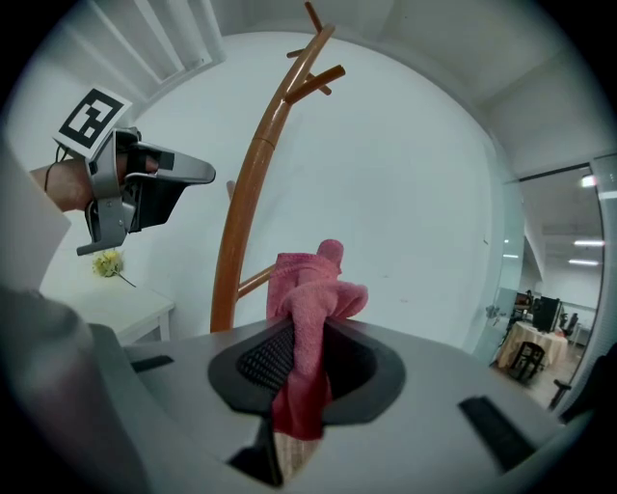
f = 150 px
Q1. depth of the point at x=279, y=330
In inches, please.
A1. 3.0 inches

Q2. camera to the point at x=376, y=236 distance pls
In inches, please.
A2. 18.7 inches

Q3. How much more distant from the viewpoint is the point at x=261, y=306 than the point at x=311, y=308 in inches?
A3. 13.4 inches

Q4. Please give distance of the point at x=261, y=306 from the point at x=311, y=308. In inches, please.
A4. 15.9 inches

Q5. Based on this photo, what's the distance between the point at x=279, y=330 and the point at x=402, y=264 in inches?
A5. 21.7 inches

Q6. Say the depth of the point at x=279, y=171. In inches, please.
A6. 17.6 inches

